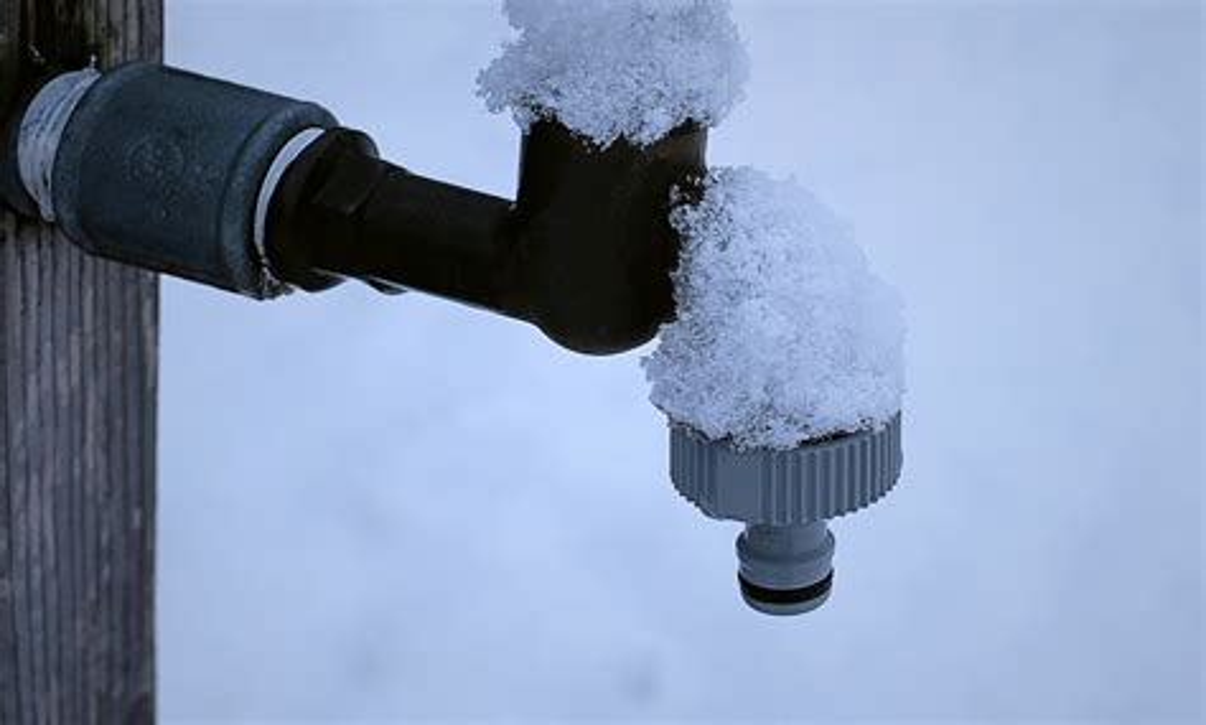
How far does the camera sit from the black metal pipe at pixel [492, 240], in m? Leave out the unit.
0.537
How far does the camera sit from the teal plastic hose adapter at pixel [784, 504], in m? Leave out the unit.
0.531
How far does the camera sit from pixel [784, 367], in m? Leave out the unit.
0.523
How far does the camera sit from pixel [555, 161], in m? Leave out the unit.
0.529
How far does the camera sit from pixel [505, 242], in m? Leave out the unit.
0.536
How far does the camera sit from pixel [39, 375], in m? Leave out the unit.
0.595
